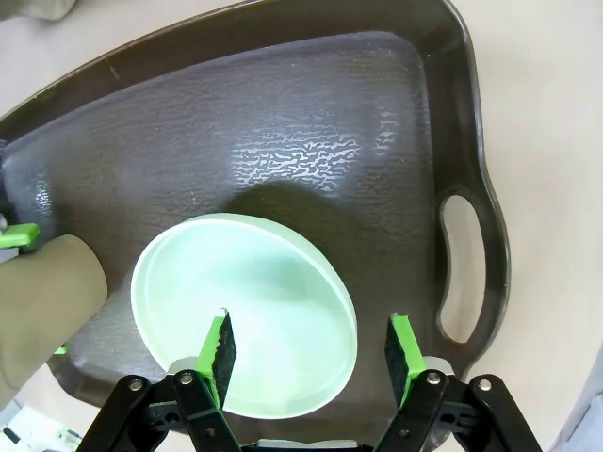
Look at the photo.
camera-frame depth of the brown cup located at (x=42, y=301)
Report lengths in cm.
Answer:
roughly 17 cm
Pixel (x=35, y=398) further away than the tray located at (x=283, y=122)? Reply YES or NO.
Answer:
YES
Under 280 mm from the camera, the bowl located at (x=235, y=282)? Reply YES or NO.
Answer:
YES
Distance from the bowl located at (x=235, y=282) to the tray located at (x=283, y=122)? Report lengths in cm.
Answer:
roughly 9 cm
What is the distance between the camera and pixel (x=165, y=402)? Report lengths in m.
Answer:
roughly 0.09 m
